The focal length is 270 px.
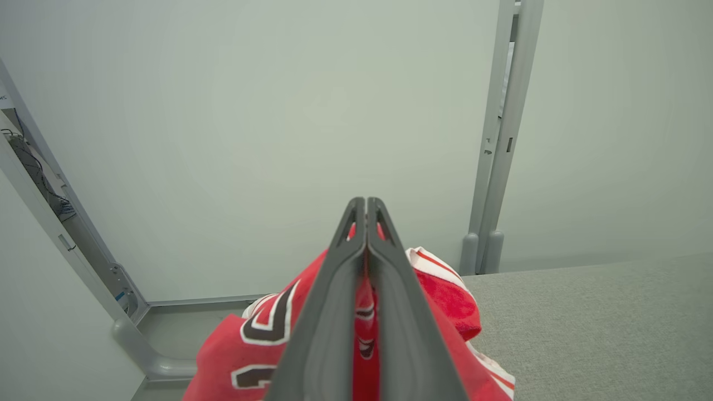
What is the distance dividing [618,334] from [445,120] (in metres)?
0.438

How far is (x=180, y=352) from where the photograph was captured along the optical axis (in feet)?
2.334

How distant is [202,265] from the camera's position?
0.749m

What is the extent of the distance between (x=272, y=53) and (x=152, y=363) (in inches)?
29.12

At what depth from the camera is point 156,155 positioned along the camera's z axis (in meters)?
0.600

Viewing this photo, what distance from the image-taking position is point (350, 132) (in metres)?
0.580

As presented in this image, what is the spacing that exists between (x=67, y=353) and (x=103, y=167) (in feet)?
1.279

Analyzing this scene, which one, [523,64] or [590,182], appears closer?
[523,64]

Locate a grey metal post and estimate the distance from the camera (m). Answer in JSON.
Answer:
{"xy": [501, 140], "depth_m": 0.589}

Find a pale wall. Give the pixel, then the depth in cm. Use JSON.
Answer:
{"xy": [278, 111], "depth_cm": 55.8}

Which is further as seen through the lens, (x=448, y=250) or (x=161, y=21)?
(x=448, y=250)

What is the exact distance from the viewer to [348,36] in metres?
0.498

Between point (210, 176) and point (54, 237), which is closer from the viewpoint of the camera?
point (54, 237)

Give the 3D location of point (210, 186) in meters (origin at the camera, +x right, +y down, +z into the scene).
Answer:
(-0.344, -0.012, 0.637)

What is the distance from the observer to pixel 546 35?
499 mm

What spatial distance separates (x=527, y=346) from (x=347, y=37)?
56.0 cm

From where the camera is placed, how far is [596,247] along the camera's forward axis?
0.720 m

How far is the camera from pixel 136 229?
691mm

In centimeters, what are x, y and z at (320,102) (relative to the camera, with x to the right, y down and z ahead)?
(-7.4, -18.2, 55.2)
